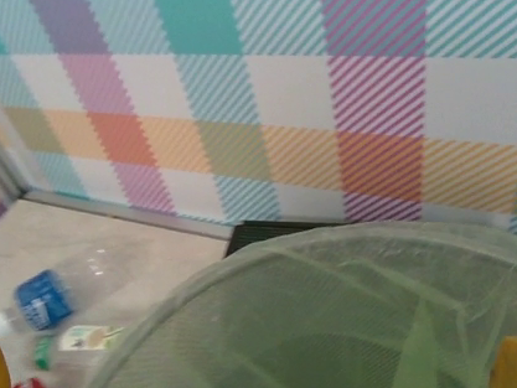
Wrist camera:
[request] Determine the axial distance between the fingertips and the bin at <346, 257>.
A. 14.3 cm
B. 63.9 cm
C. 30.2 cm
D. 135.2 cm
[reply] A
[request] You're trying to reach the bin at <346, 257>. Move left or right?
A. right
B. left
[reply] A
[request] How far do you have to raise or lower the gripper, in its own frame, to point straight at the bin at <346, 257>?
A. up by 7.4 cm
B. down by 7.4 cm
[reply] B
